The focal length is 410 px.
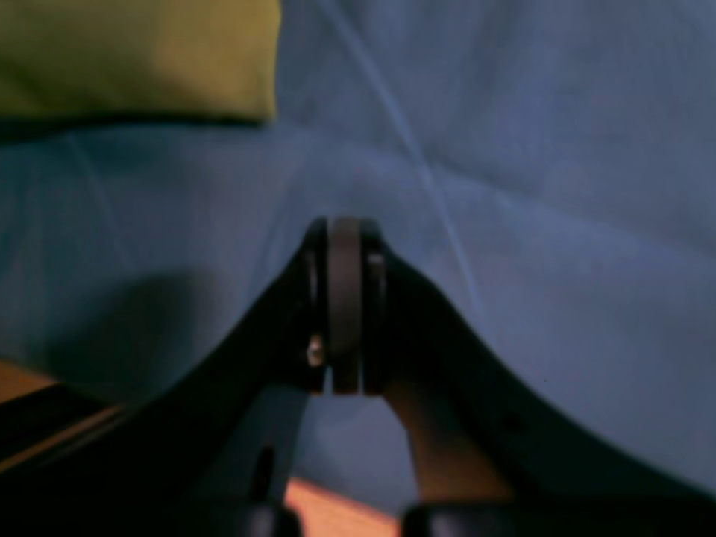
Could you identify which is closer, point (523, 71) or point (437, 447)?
point (437, 447)

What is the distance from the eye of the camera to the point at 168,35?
0.569ft

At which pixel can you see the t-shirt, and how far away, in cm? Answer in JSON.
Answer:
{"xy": [106, 60], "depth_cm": 17.5}

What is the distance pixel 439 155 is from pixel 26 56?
0.18 m

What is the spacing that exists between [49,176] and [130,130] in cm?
4.8

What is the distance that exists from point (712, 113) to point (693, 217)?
44 mm

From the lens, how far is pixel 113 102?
0.19 metres

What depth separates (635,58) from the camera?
173 mm

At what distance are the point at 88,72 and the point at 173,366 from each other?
5.42 inches

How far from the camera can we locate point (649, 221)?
17.5 centimetres

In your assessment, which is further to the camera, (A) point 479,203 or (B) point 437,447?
(A) point 479,203

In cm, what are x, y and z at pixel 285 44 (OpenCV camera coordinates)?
(-3.3, -10.1, 18.4)

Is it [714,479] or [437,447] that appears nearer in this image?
[437,447]

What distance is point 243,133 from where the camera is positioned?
0.19 meters

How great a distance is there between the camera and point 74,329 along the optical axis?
0.651ft

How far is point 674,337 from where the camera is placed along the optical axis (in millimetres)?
176

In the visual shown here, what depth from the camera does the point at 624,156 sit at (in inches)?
6.89

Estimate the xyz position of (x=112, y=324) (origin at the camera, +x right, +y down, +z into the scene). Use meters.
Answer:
(-0.119, 0.027, 0.197)
